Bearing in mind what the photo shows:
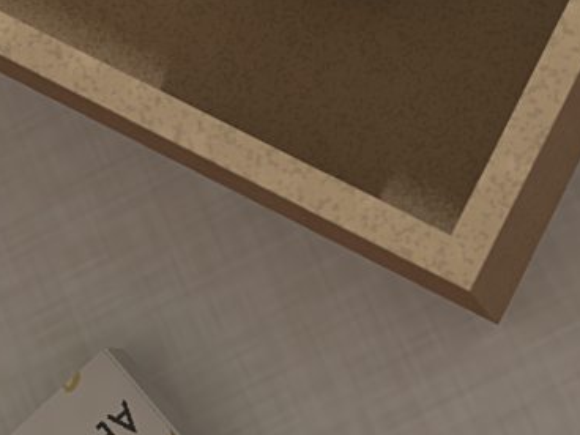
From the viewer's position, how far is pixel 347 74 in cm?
46.0

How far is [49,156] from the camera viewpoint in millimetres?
478

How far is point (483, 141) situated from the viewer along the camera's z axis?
1.474 ft

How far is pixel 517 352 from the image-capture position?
44.3cm
